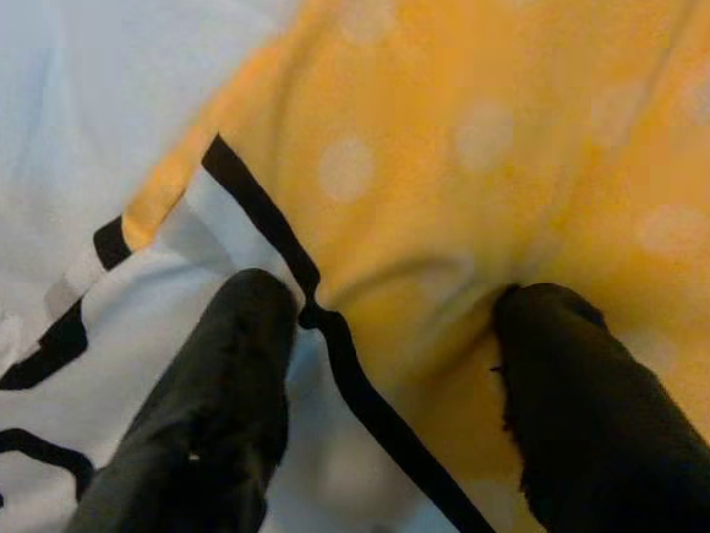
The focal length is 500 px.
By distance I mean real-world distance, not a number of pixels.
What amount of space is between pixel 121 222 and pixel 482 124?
74 millimetres

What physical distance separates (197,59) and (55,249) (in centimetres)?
5.2

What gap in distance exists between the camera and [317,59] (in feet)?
0.28

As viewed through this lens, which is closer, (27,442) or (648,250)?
(648,250)

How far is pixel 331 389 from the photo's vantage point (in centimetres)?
10.3

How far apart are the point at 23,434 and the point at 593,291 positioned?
12.4 cm

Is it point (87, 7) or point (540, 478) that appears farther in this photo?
point (87, 7)

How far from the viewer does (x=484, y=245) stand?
0.09 meters

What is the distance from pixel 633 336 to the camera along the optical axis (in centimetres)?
9.4

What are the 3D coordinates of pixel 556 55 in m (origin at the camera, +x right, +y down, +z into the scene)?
(0.034, -0.035, 0.082)

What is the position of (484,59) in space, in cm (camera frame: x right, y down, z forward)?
(2.2, -3.5, 8.3)

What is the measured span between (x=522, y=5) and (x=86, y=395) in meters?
0.12

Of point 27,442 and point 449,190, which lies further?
point 27,442

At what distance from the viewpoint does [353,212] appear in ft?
0.30

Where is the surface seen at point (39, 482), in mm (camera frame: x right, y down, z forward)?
(-72, 49, 114)

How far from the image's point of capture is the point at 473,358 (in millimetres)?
99

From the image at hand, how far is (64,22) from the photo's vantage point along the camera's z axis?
3.95 inches

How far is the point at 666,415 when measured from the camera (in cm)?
6.3

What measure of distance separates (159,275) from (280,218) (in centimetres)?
2.9

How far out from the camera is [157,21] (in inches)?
3.80
